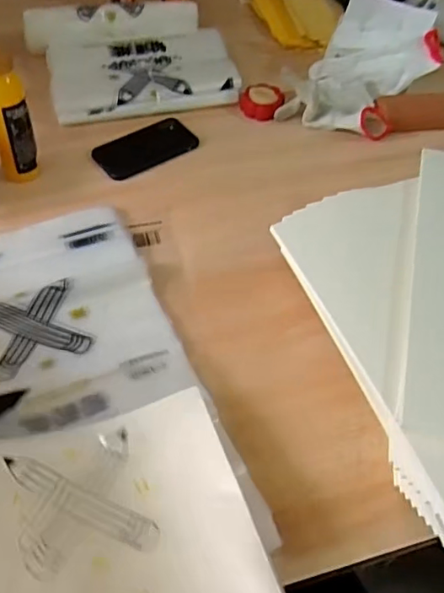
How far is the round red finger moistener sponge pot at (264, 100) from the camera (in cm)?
86.7
